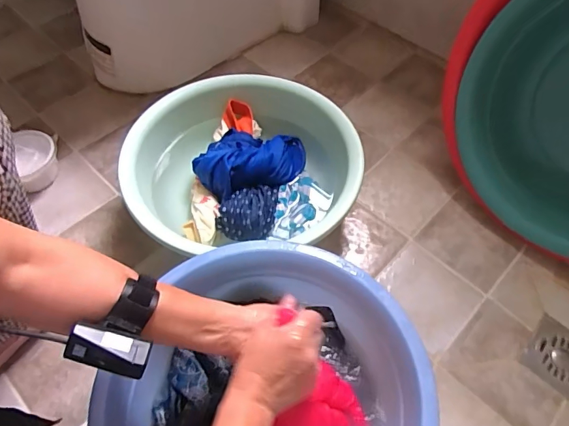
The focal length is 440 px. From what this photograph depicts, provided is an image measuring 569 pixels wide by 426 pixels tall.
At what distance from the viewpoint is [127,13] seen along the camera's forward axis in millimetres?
848

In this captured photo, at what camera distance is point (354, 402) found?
0.553 meters

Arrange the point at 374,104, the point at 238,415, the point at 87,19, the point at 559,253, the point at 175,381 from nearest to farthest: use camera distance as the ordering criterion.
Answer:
the point at 238,415 < the point at 175,381 < the point at 559,253 < the point at 87,19 < the point at 374,104

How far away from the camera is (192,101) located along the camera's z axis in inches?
32.01

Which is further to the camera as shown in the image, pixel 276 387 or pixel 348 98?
pixel 348 98

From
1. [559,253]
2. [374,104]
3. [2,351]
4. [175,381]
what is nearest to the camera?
[175,381]

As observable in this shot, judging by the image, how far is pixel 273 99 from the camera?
822mm

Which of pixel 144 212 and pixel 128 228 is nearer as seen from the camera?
pixel 144 212

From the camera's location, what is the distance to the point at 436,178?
84.2 cm

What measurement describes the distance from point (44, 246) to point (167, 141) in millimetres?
424

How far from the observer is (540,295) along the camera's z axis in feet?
2.352

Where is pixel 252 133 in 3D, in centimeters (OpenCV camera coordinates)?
(-5.9, -14.7, 81.5)

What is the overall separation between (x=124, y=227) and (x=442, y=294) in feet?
1.843

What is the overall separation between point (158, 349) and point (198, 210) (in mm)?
226

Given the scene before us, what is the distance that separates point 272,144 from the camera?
0.759m

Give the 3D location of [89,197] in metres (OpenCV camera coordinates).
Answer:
(-0.366, -0.029, 0.820)

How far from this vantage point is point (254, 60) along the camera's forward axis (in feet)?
3.501

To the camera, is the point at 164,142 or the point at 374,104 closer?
the point at 164,142

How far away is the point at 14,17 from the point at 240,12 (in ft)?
1.934

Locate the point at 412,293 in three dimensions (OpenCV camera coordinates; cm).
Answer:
(20.9, 13.2, 72.0)

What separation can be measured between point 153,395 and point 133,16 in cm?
70.0

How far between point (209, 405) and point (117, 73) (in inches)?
28.39

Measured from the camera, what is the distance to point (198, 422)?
1.682 feet
